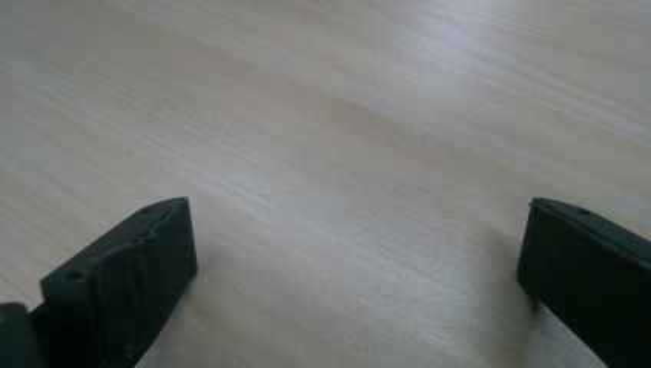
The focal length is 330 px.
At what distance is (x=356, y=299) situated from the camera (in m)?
0.100

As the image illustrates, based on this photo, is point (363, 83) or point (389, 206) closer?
point (389, 206)

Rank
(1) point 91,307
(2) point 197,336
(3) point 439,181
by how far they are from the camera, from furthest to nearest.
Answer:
(3) point 439,181 > (2) point 197,336 > (1) point 91,307

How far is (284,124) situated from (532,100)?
98mm

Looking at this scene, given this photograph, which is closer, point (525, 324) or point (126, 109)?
point (525, 324)

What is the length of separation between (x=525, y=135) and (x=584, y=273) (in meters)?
0.072

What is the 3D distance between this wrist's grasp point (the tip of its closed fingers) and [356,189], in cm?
0.6

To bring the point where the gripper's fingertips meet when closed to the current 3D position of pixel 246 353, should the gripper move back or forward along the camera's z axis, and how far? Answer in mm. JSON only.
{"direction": "back", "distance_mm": 19}

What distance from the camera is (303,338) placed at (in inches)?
3.77

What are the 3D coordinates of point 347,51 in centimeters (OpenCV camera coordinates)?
(1.0, -5.7, 14.3)

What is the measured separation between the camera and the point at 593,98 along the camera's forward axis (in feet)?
0.430

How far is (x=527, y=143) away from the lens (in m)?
0.123

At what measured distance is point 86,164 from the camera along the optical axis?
0.392ft

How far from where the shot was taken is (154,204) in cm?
8.0

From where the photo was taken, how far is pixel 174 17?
152 mm

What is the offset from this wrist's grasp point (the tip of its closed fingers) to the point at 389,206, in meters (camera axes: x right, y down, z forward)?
(0.013, 0.001, 0.000)

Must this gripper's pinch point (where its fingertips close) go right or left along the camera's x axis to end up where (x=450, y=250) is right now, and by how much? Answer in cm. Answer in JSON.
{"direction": "right", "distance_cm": 3.1}

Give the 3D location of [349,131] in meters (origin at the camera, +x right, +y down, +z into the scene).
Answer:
(0.009, -0.020, 0.125)

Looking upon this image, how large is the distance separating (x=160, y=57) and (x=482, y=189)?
139 millimetres

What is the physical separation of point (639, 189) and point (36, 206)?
0.675 feet

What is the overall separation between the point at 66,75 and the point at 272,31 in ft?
0.287

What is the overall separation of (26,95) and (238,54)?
0.280 ft

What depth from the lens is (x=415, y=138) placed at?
12.4cm

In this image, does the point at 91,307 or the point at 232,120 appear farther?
the point at 232,120

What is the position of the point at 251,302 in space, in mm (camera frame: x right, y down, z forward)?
(-22, 36, 100)

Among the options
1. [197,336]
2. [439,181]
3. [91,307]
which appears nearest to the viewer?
[91,307]

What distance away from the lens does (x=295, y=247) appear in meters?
0.107
